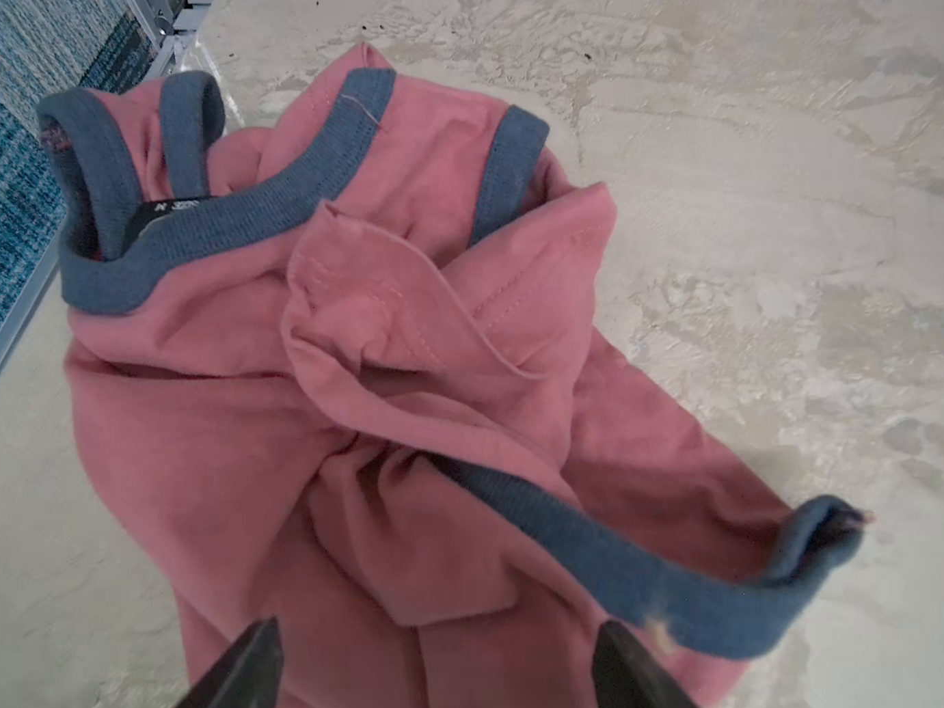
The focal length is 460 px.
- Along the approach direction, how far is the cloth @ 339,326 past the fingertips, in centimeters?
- 6.7 cm.
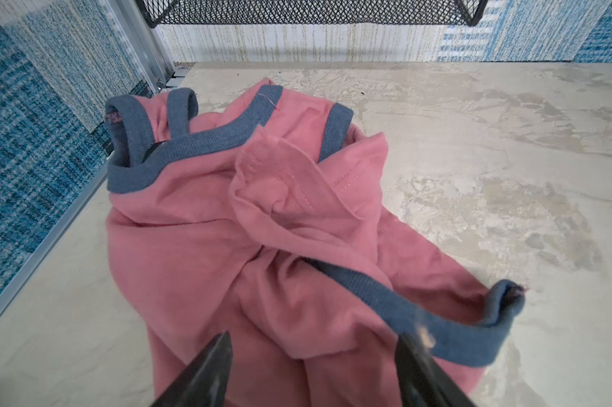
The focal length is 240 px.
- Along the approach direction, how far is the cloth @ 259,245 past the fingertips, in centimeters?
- 5.8 cm.
